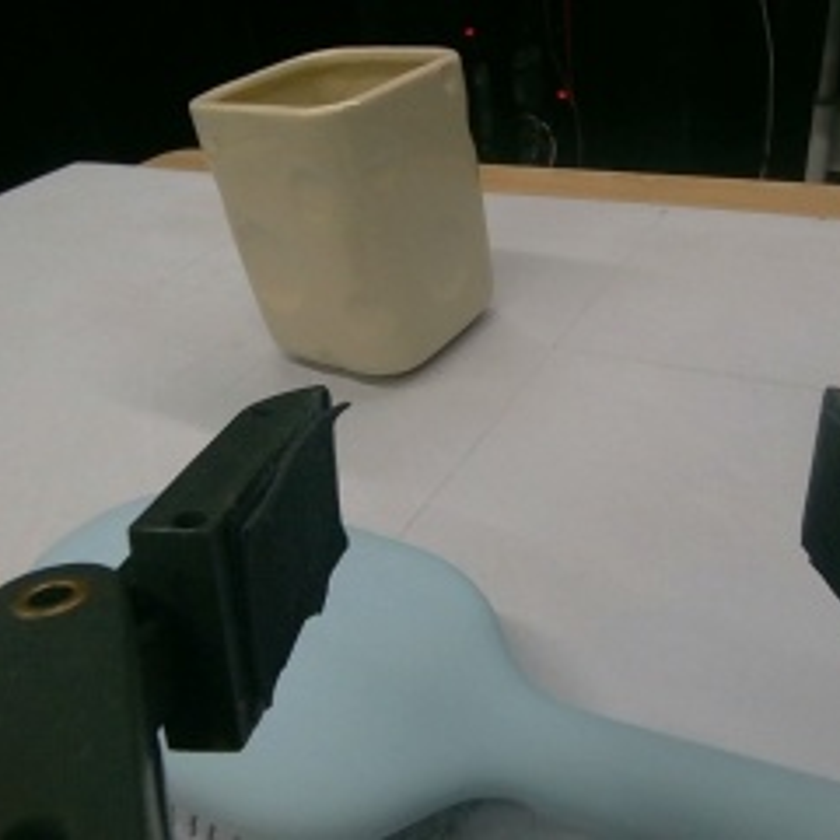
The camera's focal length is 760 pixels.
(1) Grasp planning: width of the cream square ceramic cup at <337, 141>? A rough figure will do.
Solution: 9 centimetres
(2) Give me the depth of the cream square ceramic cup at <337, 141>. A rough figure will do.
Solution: 24 centimetres
